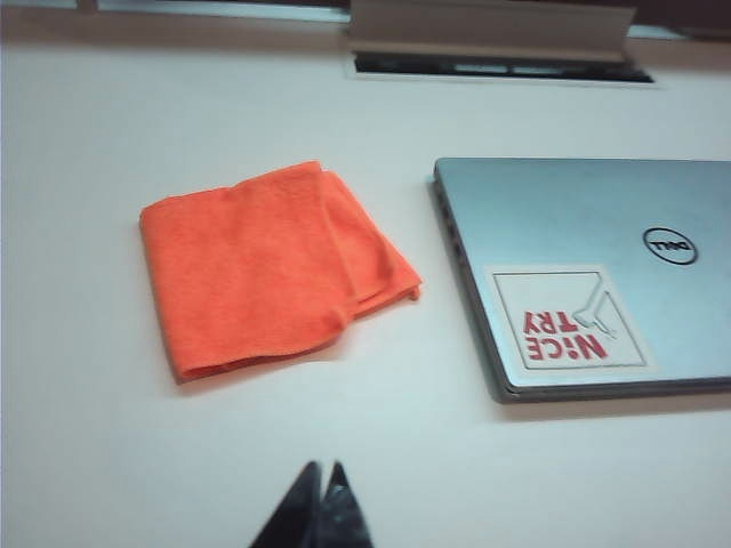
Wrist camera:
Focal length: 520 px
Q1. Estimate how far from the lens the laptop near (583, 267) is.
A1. about 369 millimeters

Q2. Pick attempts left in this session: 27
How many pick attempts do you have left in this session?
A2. 27 pick attempts

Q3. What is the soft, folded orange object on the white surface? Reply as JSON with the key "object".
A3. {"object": "cloth"}

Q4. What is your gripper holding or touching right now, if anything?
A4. My gripper isn't holding or touching anything.

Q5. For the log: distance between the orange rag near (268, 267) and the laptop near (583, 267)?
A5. about 220 millimeters

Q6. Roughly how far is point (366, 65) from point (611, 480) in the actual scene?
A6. about 501 millimeters

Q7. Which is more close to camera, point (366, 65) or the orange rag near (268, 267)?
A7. the orange rag near (268, 267)

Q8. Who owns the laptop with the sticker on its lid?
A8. I can't tell who owns the laptop from this photo.

